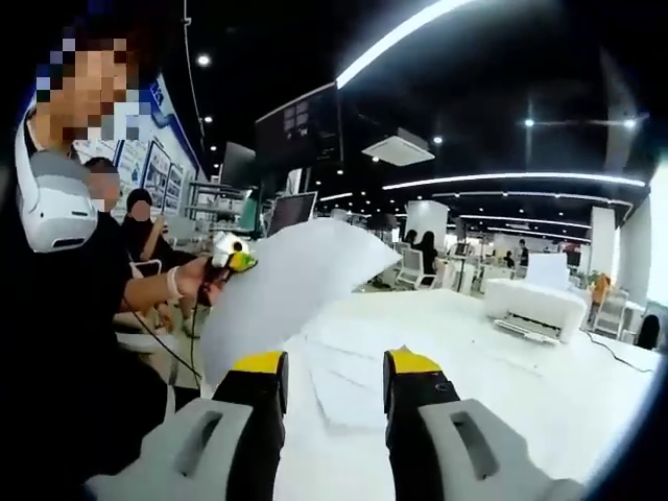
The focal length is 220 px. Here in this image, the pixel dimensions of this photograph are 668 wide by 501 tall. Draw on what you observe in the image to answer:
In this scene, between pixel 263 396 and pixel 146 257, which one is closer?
pixel 263 396

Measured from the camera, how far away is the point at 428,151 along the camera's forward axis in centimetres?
306.8

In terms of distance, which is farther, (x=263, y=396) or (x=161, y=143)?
(x=161, y=143)

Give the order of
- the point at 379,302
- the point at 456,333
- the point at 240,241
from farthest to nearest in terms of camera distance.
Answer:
the point at 379,302
the point at 456,333
the point at 240,241

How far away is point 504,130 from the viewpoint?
2076 millimetres

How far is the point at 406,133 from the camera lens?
2834 mm

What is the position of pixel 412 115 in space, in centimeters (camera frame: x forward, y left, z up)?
(253.8, -110.7, 195.9)

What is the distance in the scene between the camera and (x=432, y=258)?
118.77 inches

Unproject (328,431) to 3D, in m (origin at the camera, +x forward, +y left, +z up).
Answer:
(0.196, 0.007, -0.208)

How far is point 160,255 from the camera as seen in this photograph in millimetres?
1400

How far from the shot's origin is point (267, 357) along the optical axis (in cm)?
9.7

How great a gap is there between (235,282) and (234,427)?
300 millimetres

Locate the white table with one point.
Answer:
(585, 397)

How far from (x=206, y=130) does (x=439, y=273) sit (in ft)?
16.74

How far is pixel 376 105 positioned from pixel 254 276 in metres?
3.10

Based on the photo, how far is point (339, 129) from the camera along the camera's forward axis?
74.7 centimetres

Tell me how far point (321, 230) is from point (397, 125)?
134.64 inches

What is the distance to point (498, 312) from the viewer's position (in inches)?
24.91
